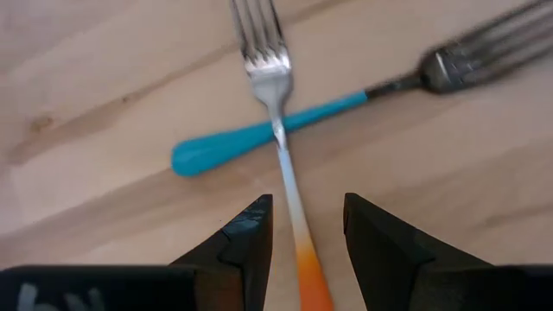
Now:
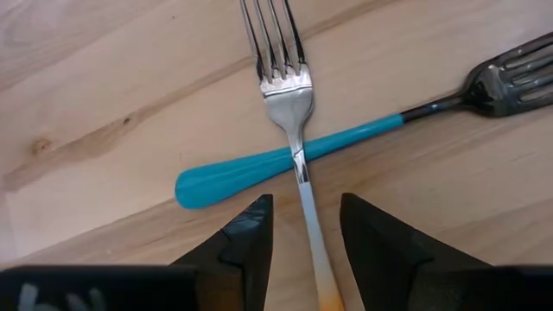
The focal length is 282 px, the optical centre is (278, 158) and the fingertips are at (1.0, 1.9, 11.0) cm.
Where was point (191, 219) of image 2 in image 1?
[185, 186]
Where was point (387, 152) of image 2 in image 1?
[354, 124]
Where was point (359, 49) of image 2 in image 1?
[330, 37]
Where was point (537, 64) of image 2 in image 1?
[474, 50]
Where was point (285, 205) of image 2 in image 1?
[265, 171]
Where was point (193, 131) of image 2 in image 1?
[186, 108]
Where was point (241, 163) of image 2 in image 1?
[229, 137]
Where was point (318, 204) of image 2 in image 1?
[296, 171]
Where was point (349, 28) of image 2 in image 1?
[321, 20]
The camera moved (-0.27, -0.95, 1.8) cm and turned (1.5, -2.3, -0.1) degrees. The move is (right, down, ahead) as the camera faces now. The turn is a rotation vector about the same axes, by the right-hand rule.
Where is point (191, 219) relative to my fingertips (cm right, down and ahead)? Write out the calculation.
Same point in image 1: (185, 186)
Lens distortion: small
Without the rotation = (185, 186) rotated by (-1.5, 2.3, 0.1) degrees = (197, 193)
Shift in y = 193 − 219 = -26 px
Pixels from centre = 193 − 158 = 35 px
Depth = (focal length × move down − pixels from centre × move ahead) ÷ shift = (282 × (-0.95) − 35 × 1.8) ÷ (-26) = (-267.9 − 63) ÷ (-26) = -330.9 ÷ (-26) = 12.7 cm
Right of the camera = (x − centre x) × depth ÷ focal length = (191 − 278) × 12.7 ÷ 282 = -3.9 cm
Down from the camera = (y − centre y) × depth ÷ focal length = (219 − 158) × 12.7 ÷ 282 = 2.7 cm
Offset = (right, down, depth) − fingertips = (-3.9, 2.7, 12.7) − (1.0, 1.9, 11.0) = (-4.9, 0.8, 1.7) cm
Would the fingertips close on that exact spot? maybe
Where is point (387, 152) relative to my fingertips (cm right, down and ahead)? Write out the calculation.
Same point in image 1: (354, 124)
Lens distortion: small
Without the rotation = (354, 124) rotated by (-1.5, 2.3, 0.1) degrees = (366, 131)
Shift in x = 366 − 387 = -21 px
Pixels from centre = 366 − 278 = 88 px
Depth = (focal length × move right − pixels from centre × move ahead) ÷ shift = (282 × (-0.27) − 88 × 1.8) ÷ (-21) = (-76.14 − 158.4) ÷ (-21) = -234.54 ÷ (-21) = 11.2 cm
Right of the camera = (x − centre x) × depth ÷ focal length = (387 − 278) × 11.2 ÷ 282 = 4.3 cm
Down from the camera = (y − centre y) × depth ÷ focal length = (152 − 158) × 11.2 ÷ 282 = -0.2 cm
Offset = (right, down, depth) − fingertips = (4.3, -0.2, 11.2) − (1.0, 1.9, 11.0) = (3.3, -2.1, 0.2) cm
Would the fingertips close on that exact spot? no
